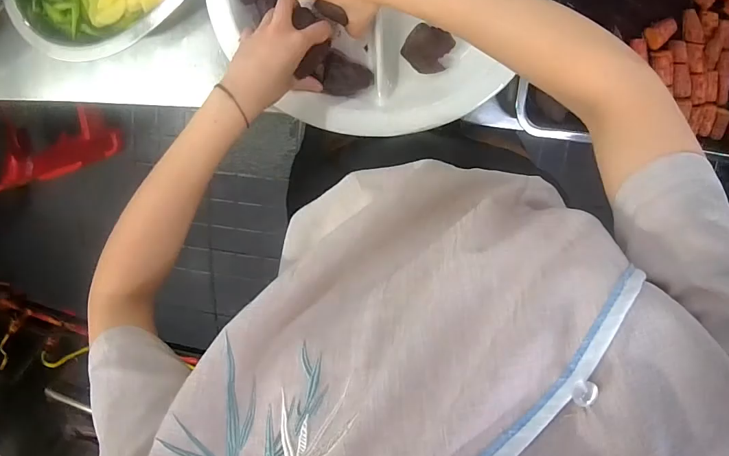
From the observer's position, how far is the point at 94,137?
1.229 m

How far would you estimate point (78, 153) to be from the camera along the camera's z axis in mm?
1205

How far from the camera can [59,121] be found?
1.116m

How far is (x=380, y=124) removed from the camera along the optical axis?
45.4cm

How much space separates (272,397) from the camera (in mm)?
206

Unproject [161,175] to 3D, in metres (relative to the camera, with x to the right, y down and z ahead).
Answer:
(-0.172, -0.040, 0.328)

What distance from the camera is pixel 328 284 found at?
26.4 centimetres

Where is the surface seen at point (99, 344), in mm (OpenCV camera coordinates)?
(-202, 97, 271)

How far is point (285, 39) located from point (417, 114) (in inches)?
6.64

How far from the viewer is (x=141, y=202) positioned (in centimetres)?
32.1

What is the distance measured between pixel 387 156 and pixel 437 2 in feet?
0.563

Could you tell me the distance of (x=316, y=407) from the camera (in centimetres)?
19.3

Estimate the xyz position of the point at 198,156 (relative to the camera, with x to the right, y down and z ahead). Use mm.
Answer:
(-142, -58, 338)

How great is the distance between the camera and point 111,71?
46.9 cm
